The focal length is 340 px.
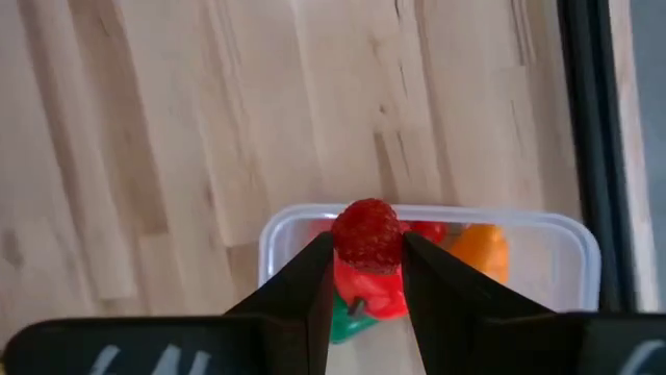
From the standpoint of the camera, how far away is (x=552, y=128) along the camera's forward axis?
0.24 m

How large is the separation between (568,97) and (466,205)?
0.10 m

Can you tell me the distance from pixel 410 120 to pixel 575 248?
6.21 inches

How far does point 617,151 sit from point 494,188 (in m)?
0.08

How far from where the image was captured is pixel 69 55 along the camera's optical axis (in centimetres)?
27.1

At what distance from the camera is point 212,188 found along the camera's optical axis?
27.3 cm

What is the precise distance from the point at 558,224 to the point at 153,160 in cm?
31.8

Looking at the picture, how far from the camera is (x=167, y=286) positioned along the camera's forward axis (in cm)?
28.6

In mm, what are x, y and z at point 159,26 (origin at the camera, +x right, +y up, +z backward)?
(-141, 127, -262)

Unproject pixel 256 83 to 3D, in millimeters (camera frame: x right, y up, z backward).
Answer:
(-64, 81, -260)

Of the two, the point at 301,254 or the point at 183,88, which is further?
the point at 183,88

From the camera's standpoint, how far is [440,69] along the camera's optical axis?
24.7 cm

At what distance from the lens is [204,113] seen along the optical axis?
0.874ft

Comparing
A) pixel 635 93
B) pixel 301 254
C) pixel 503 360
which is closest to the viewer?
pixel 503 360

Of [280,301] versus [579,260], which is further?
[579,260]

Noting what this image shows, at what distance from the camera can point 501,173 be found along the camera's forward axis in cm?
25.2

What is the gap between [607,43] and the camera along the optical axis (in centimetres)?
22.2
